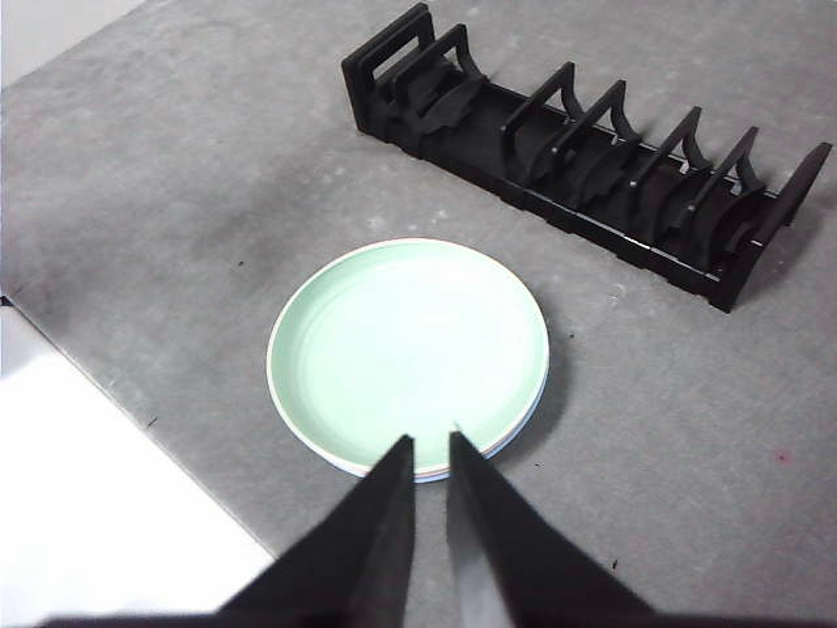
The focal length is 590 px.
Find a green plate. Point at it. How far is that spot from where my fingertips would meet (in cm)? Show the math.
Where the fingertips would meet: at (433, 453), depth ≈ 12.3 cm
Green plate: at (413, 336), depth ≈ 46.2 cm
Ahead = object depth − fingertip depth = 46.2 − 12.3 = 33.9 cm
Right of the fingertips ≈ -1.3 cm
Down from the fingertips ≈ -1.0 cm
Distance = √(ahead² + right² + down²) = √(33.9² + (-1.3)² + (-1.0)²) = 33.9 cm
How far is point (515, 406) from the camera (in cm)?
40.8
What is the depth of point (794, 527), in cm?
36.1
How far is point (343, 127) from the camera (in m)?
0.630
